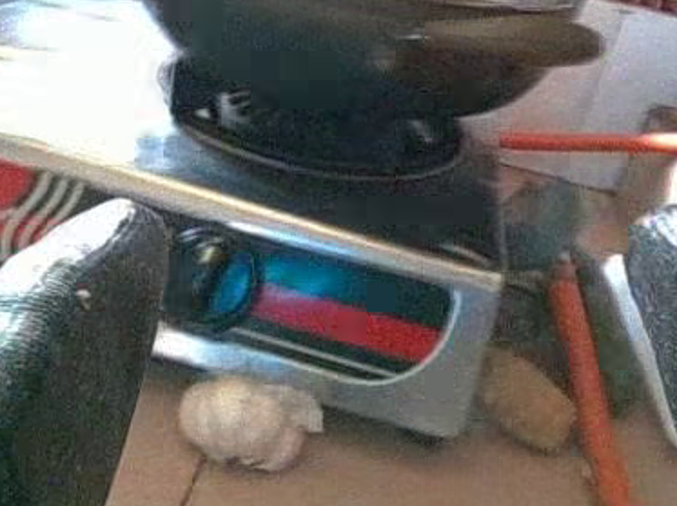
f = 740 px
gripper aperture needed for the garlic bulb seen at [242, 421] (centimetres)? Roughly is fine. 3
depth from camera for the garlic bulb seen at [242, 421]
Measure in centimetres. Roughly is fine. 31
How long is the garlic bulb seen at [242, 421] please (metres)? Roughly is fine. 0.06
